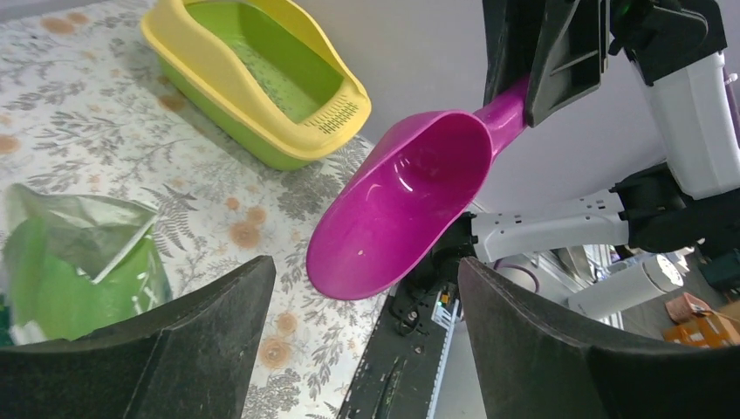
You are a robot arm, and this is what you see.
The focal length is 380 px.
**If air were blown at the green bag near (x=52, y=257) from the photo's middle outward, which way would the green bag near (x=52, y=257) be pushed, left or right? Format: JSON**
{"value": "left"}

**Say the green bag near (x=52, y=257) is blown leftward. Does it drift toward the middle or the edge of the image? Format: JSON**
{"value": "the edge"}

